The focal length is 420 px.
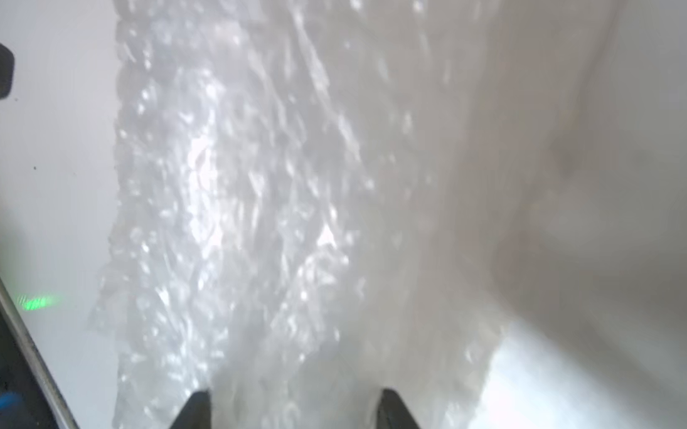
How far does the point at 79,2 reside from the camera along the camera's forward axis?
0.200m

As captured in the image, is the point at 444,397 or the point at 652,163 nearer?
the point at 652,163

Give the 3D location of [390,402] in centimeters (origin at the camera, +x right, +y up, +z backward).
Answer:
(0.9, -3.6, -9.4)

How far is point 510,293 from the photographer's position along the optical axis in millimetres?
126

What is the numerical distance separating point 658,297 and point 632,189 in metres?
0.024

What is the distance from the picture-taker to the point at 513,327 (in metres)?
0.128

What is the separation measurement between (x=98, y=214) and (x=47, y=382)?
119mm

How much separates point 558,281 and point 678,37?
59mm

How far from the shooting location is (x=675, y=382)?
0.115 m

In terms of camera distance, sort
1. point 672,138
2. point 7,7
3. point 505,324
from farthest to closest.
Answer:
point 7,7, point 505,324, point 672,138

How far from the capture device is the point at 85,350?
22.6 cm

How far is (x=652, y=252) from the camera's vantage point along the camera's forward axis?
0.112 meters

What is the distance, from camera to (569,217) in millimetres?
118

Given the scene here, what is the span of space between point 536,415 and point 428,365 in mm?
29

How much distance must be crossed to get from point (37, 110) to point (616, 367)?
0.295 meters

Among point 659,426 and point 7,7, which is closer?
point 659,426

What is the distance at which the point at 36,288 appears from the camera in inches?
9.68

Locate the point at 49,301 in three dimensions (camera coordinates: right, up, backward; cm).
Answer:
(-18.0, -5.0, -23.9)

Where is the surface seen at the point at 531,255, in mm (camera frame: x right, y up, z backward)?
(49, -10, -123)

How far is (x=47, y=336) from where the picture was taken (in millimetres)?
243

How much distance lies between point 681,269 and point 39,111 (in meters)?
0.296

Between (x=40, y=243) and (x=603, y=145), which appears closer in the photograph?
(x=603, y=145)

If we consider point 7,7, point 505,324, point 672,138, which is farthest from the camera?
point 7,7
